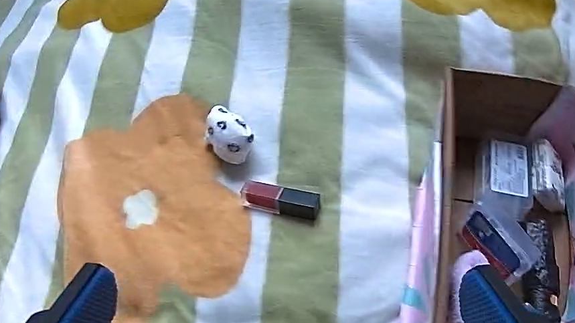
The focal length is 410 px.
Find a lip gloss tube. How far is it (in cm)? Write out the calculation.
Location: (281, 201)
Opposite edges: (240, 190), (320, 209)
Apparent size = sqrt((320 - 240)**2 + (209 - 190)**2) = 82 px
Actual size ~ 8.7 cm
Depth = focal length * actual size / apparent size = 410 * 8.7 / 82 = 43.5 cm
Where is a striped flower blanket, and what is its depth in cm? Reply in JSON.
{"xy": [318, 17], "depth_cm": 49.8}
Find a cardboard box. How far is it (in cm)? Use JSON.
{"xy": [485, 91], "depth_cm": 36.7}
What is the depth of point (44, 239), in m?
0.441
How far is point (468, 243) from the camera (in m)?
0.358
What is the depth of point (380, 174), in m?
0.425
